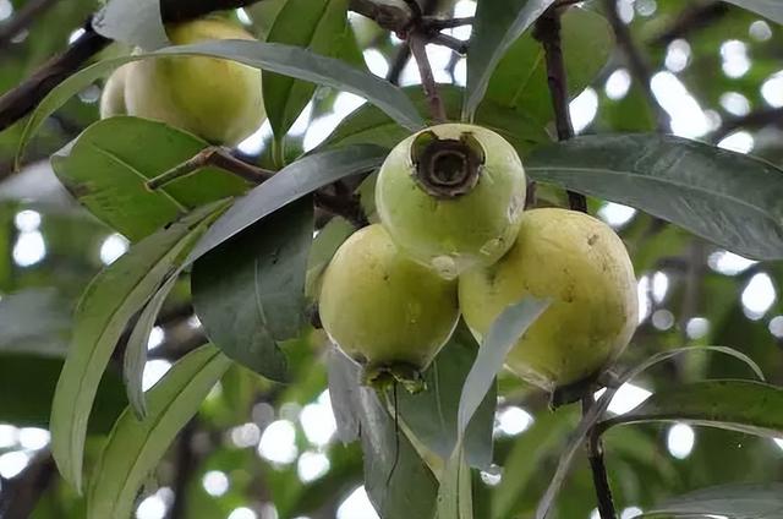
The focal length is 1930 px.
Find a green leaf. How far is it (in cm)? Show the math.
Pixel: (252, 59)
Opposite edges: (39, 103), (399, 88)
Size in pixels = sqrt((399 - 39)**2 + (103 - 88)**2) = 360 px
Real size ~ 9.5 cm
Depth = focal length * real size / size in pixels = 1930 * 9.5 / 360 = 50.9 cm
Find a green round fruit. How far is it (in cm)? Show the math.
Pixel: (571, 291)
Opposite edges: (556, 209), (563, 384)
Size in pixels = sqrt((563 - 556)**2 + (384 - 209)**2) = 175 px
Real size ~ 4.3 cm
Depth = focal length * real size / size in pixels = 1930 * 4.3 / 175 = 47.4 cm
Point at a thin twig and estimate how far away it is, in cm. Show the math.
Pixel: (558, 87)
Opposite edges: (546, 14), (578, 209)
Size in pixels = sqrt((578 - 546)**2 + (209 - 14)**2) = 198 px
Real size ~ 5.8 cm
Depth = focal length * real size / size in pixels = 1930 * 5.8 / 198 = 56.5 cm
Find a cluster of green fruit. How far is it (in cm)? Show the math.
Pixel: (474, 266)
Opposite edges: (344, 244), (635, 298)
Size in pixels = sqrt((635 - 344)**2 + (298 - 244)**2) = 296 px
Real size ~ 7.3 cm
Depth = focal length * real size / size in pixels = 1930 * 7.3 / 296 = 47.6 cm
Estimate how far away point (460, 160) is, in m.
0.455
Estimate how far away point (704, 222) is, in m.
0.486
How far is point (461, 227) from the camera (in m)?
0.454
